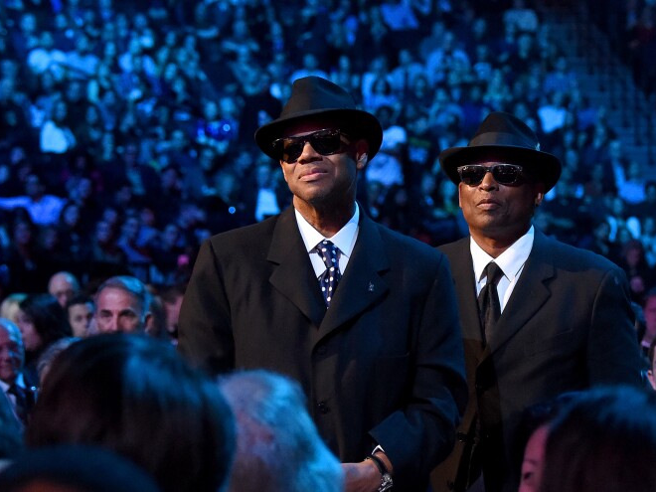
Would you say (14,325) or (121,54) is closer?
(14,325)

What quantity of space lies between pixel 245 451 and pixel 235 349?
171 cm

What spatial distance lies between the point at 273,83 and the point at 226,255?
44.6 feet

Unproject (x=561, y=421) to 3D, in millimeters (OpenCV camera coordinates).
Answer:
(372, 281, 2049)

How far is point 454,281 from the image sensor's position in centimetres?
489

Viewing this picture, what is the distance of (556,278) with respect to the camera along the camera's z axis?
4741 mm

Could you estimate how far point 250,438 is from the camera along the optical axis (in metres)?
2.34

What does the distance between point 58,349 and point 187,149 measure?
9.61 meters

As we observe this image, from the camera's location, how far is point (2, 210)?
13.2 m

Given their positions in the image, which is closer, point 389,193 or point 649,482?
point 649,482

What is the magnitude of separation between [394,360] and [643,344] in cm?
571

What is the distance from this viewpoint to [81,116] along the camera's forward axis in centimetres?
1567

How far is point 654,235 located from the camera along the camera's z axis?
653 inches

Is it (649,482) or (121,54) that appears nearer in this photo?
(649,482)

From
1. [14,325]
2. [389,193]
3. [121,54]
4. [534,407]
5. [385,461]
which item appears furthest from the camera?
[121,54]

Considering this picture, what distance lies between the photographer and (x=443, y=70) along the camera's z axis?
62.0 ft

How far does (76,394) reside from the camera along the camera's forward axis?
197cm

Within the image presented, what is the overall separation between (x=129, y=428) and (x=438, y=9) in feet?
64.0

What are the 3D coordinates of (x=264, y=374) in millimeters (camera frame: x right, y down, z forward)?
(-123, 250, 2512)

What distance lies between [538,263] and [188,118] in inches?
480

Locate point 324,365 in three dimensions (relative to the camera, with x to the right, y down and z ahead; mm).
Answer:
(-10, 360, 3887)

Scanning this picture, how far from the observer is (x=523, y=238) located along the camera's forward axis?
4907 mm

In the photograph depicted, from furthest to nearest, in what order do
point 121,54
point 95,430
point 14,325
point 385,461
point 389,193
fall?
1. point 121,54
2. point 389,193
3. point 14,325
4. point 385,461
5. point 95,430
